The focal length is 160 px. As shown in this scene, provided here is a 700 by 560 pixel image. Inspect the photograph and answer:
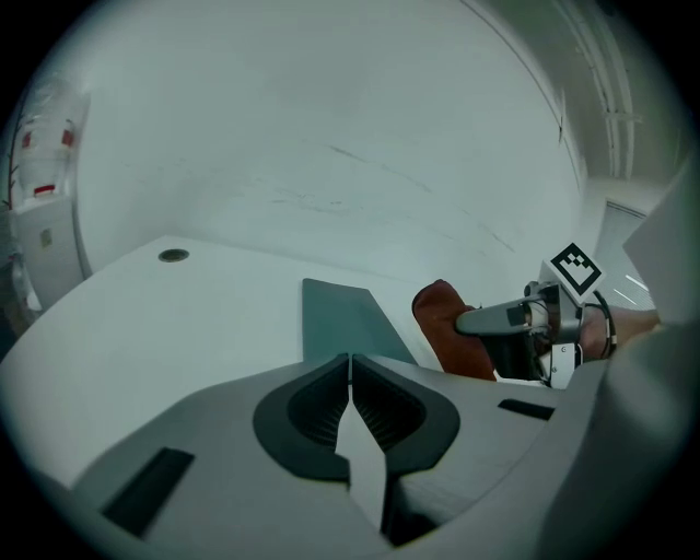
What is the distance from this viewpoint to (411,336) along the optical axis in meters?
0.31

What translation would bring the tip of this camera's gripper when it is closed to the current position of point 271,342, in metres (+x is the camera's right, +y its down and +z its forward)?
(-0.112, 0.032, 0.089)

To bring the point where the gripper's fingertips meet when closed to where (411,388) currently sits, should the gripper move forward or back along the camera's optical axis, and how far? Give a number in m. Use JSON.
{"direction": "back", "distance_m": 0.047}

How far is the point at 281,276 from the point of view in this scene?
0.35 meters

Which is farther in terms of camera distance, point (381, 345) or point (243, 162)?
point (243, 162)

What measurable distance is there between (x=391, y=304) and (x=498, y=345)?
267 millimetres

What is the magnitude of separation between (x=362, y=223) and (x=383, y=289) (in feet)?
0.66

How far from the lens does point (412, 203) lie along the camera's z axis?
0.48 metres

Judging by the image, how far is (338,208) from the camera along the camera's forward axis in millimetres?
436

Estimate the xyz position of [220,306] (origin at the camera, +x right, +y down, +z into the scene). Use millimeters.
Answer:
(-199, 43, 212)

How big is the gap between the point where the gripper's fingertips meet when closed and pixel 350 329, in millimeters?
152

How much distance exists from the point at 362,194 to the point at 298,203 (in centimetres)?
18.0

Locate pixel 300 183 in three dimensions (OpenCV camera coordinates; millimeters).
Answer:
(-132, -249, 386)

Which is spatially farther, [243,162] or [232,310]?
[243,162]

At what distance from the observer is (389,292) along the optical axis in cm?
46.7

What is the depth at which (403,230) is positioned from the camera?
0.51 metres

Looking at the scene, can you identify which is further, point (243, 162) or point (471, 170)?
point (471, 170)

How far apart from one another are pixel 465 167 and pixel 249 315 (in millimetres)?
759

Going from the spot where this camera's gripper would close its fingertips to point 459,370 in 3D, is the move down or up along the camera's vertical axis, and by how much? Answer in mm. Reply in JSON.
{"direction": "down", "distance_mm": 48}

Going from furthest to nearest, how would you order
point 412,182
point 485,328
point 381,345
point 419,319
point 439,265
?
point 439,265, point 412,182, point 381,345, point 419,319, point 485,328

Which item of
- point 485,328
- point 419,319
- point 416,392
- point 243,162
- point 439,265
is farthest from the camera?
point 439,265

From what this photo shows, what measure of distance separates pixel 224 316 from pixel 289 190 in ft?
1.12

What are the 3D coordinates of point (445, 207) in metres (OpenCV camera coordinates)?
(0.332, -0.251, 0.507)

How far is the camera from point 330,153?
370 millimetres

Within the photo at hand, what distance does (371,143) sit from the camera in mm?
377

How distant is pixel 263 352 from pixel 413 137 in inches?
24.69

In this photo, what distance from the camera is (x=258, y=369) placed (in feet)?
0.52
